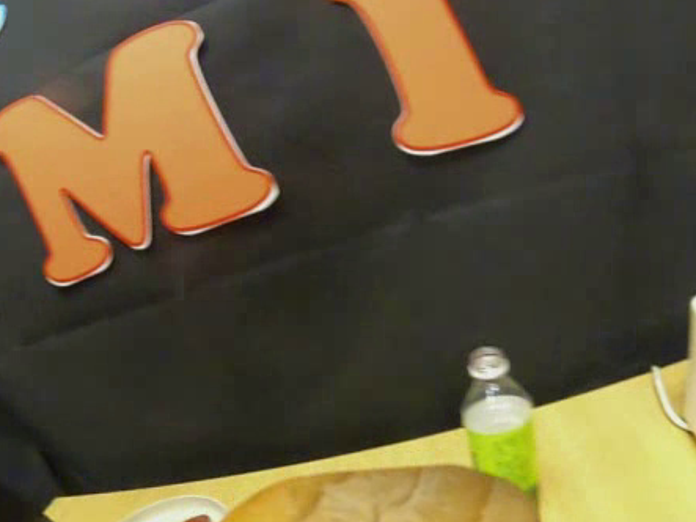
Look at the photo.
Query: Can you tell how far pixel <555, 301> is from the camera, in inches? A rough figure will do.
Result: ~24in
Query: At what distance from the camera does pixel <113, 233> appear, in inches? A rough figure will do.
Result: ~24in
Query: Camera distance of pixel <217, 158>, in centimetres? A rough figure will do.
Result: ~58cm
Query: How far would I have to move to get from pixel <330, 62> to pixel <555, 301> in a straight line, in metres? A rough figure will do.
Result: ~0.42m
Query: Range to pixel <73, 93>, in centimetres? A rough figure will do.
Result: ~55cm
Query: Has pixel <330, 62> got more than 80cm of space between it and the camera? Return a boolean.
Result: False
